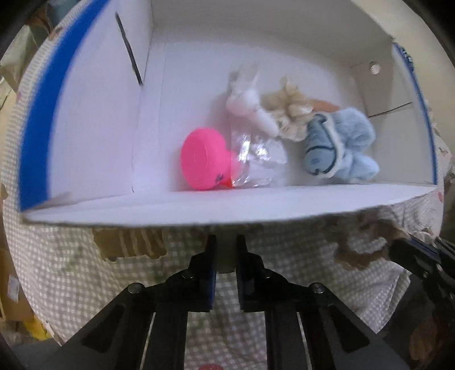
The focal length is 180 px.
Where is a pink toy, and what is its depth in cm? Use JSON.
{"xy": [203, 158], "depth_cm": 11.3}
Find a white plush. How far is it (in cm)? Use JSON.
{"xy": [250, 102], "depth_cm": 12.1}
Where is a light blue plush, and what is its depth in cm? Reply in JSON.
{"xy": [341, 142], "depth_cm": 12.9}
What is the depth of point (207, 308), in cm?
6.3
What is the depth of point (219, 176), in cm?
11.5
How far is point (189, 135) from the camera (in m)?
0.12
